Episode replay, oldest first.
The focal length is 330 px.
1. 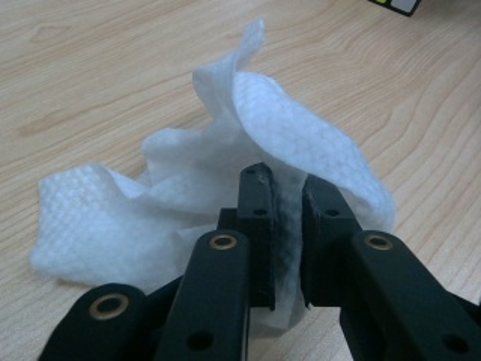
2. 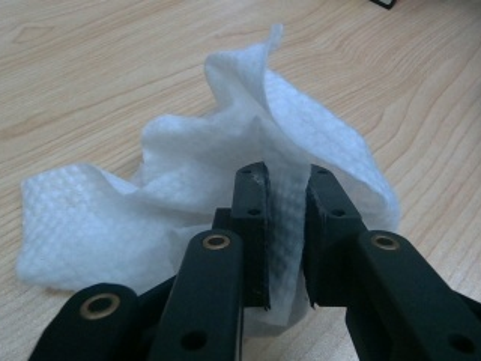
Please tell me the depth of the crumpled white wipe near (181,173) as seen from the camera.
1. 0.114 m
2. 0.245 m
1
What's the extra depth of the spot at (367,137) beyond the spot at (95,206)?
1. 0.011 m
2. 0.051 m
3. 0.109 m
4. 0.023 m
2
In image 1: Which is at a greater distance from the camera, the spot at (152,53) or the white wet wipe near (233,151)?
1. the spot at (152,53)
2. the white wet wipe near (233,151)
1
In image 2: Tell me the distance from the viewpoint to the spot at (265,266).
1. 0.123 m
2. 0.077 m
2
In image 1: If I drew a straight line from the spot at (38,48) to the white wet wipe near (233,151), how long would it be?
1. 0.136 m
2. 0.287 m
1
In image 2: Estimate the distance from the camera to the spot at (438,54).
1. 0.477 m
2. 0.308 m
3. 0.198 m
3
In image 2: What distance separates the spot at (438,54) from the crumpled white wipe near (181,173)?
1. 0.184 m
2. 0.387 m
1
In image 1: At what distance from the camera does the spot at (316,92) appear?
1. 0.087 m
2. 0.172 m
2
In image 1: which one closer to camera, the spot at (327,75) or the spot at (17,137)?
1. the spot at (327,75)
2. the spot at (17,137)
2
